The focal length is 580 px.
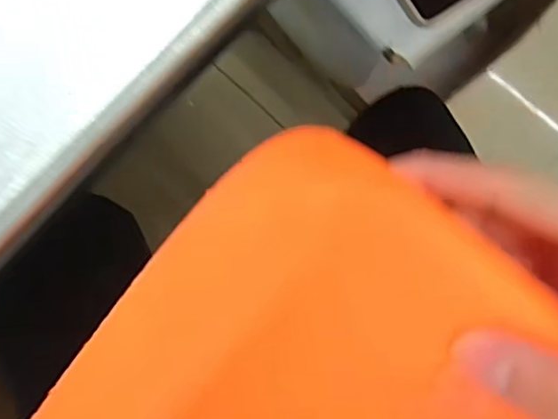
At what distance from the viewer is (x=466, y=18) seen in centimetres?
48.3

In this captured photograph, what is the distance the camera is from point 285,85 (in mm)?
1087

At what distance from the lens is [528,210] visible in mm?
176

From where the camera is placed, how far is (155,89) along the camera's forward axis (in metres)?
0.221

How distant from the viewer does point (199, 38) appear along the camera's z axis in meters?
0.217

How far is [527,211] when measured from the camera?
0.176 meters

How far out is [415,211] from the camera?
151 mm
